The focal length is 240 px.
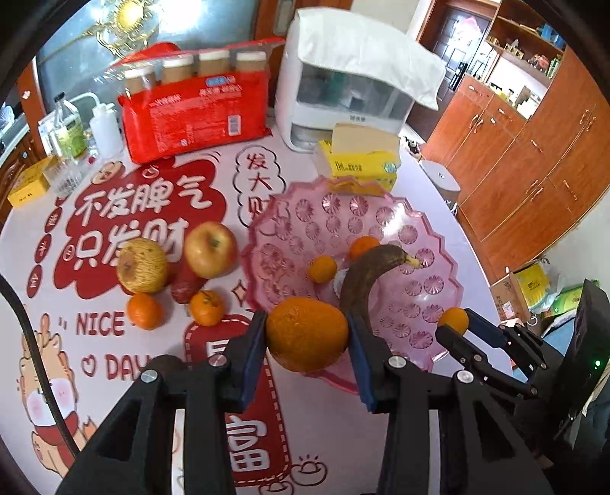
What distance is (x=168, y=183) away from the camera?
0.345m

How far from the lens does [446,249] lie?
1.282 ft

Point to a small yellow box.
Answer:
(29, 187)

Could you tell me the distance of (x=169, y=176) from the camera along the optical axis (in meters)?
0.354

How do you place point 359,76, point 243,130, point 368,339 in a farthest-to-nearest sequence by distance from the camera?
point 243,130 → point 359,76 → point 368,339

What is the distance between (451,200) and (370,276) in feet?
4.251

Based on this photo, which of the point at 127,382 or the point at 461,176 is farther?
the point at 461,176

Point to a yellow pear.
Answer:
(142, 265)

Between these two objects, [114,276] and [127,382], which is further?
[114,276]

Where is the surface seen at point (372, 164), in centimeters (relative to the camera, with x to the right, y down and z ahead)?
(11.9, -16.3, 37.2)

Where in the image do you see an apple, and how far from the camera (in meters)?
[211, 249], 0.243 meters

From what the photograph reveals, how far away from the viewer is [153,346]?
0.726ft

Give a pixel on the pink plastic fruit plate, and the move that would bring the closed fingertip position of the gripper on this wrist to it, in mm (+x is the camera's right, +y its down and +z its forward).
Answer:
[381,217], offset (117, -96, 202)

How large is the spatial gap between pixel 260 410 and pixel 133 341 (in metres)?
0.172

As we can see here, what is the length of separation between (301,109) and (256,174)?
0.460ft

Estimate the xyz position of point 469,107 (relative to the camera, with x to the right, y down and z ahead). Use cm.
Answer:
(131.7, -119.8, 121.5)

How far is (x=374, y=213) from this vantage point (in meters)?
0.334

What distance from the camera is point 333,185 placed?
0.314 metres

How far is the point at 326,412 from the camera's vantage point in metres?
0.225

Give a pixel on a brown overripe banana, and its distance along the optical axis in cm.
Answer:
[366, 274], 25.4 cm

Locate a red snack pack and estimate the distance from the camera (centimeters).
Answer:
[198,114], 32.9 centimeters

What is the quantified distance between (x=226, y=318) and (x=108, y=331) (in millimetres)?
166

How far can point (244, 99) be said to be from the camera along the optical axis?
0.348 metres
